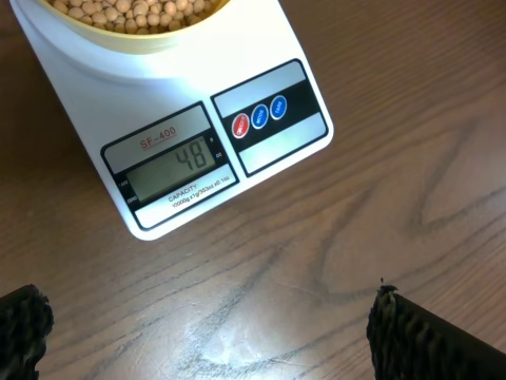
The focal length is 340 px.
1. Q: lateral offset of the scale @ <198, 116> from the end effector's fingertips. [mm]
Left: 9 millimetres
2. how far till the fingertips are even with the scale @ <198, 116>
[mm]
135 millimetres
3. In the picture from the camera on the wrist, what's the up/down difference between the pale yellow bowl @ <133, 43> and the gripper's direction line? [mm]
Up: 63 millimetres
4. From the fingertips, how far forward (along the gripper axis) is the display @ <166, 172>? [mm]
117 millimetres
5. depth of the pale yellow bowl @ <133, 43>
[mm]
164 millimetres
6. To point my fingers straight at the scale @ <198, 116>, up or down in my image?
Up
